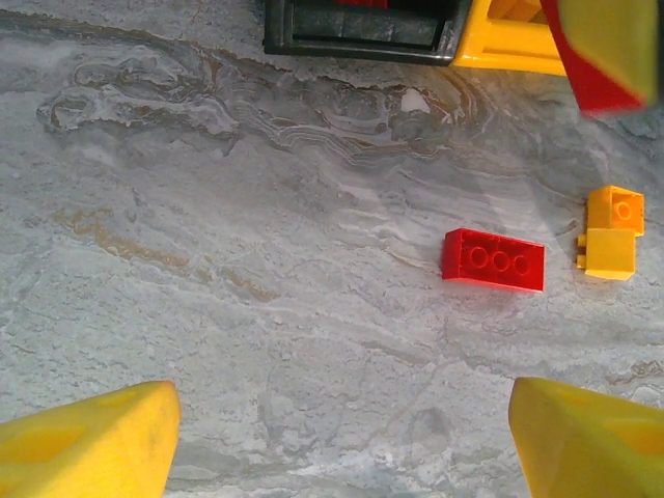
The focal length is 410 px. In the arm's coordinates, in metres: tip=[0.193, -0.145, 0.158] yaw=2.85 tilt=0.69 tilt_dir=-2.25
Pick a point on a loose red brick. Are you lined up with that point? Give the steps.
Loose red brick: pixel (494, 260)
Where the gripper would land if lowered straight down: (267, 358)
Error right in the picture ≈ 0.140 m
Error up in the picture ≈ 0.059 m
Picture right, in the arm's axes = (cos(yaw), sin(yaw)) = (cos(2.85), sin(2.85)) = (-0.958, 0.287)
Picture up, in the arm's axes = (-sin(yaw), cos(yaw)) = (-0.287, -0.958)
Move = error right × picture right + error up × picture up = 0.140 × (-0.958, 0.287) + 0.059 × (-0.287, -0.958) = (-0.151, -0.016) m
Target = tip + move = (0.193, -0.145) + (-0.151, -0.016) = (0.042, -0.161) m
Length of the move = √((-0.151)² + (-0.016)²) = 0.152 m
Lined up (within 0.02 m)? 0.152 ≥ 0.02, so no
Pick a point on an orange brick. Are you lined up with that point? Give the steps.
Orange brick: pixel (610, 233)
Where the gripper would land if lowered straight down: (267, 358)
Error right in the picture ≈ 0.236 m
Error up in the picture ≈ 0.081 m
Picture right, in the arm's axes = (cos(yaw), sin(yaw)) = (cos(2.85), sin(2.85)) = (-0.958, 0.287)
Picture up, in the arm's axes = (-sin(yaw), cos(yaw)) = (-0.287, -0.958)
Move = error right × picture right + error up × picture up = 0.236 × (-0.958, 0.287) + 0.081 × (-0.287, -0.958) = (-0.249, -0.010) m
Target = tip + move = (0.193, -0.145) + (-0.249, -0.010) = (-0.056, -0.155) m
Length of the move = √((-0.249)² + (-0.010)²) = 0.249 m
Lined up (within 0.02 m)? 0.249 ≥ 0.02, so no
